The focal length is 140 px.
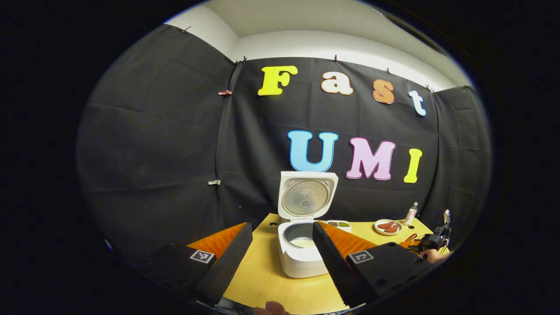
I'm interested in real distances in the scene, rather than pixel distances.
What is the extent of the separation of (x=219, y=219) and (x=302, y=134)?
1.017 meters

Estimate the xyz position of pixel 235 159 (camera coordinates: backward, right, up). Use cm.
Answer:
(-102.2, -34.0, 0.2)

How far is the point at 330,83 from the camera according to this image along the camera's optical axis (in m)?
0.859

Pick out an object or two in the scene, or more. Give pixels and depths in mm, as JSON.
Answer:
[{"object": "inner pot", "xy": [300, 236], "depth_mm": 565}, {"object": "white rice cooker", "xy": [301, 257], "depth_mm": 313}]

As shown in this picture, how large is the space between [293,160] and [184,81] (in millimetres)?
949

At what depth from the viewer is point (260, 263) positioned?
0.435 meters

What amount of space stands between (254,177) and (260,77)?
2.993ft

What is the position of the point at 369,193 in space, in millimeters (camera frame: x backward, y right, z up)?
(-839, 652, -272)

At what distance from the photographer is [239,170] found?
3.365ft

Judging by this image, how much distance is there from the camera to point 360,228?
0.691 meters

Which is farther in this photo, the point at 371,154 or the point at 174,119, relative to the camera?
the point at 371,154

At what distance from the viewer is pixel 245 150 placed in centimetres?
101.5

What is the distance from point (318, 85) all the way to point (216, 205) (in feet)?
4.335

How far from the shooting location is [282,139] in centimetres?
96.1

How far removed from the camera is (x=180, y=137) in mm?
660

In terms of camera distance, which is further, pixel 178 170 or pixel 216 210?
pixel 216 210

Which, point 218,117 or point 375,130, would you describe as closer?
point 375,130

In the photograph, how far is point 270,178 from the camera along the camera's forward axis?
998 millimetres
